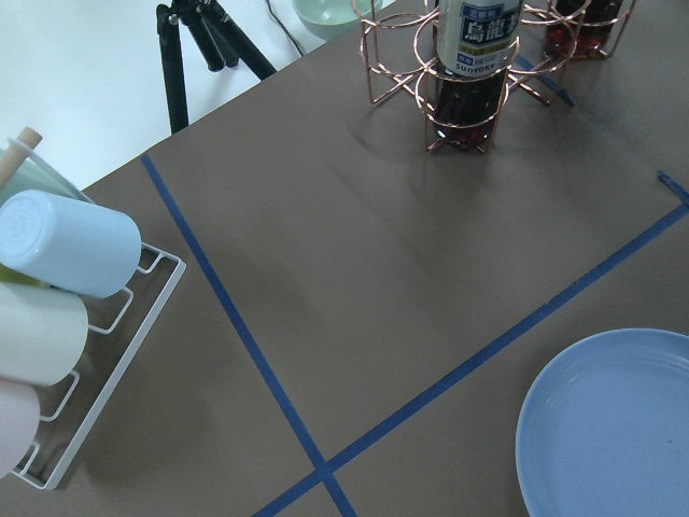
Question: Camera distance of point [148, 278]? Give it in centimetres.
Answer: Point [148, 278] sits about 49.3 cm away.

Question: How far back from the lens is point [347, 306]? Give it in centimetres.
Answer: I'd estimate 45.3 cm.

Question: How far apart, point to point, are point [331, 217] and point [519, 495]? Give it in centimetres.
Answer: I'd say 28.9 cm.

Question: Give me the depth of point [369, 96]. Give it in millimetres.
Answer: 545 mm.

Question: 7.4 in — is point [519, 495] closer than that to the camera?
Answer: Nope.

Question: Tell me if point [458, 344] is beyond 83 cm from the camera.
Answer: Nope.

